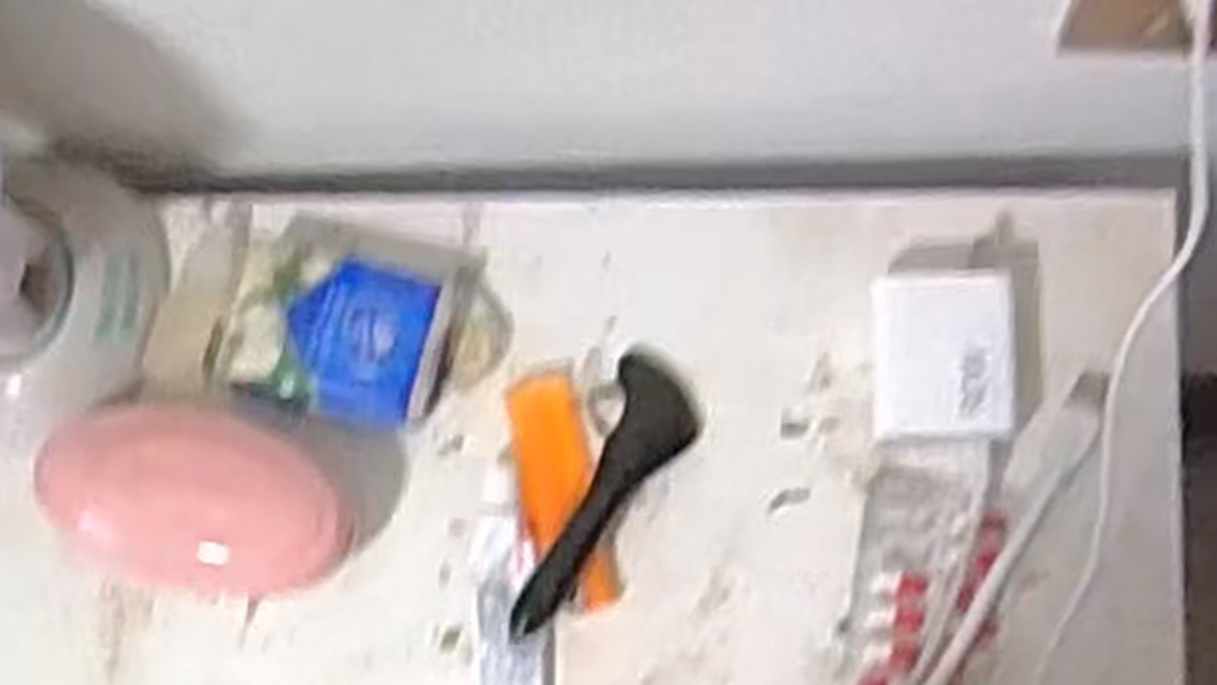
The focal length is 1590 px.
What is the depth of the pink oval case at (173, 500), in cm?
56.3
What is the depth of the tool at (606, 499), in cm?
55.7
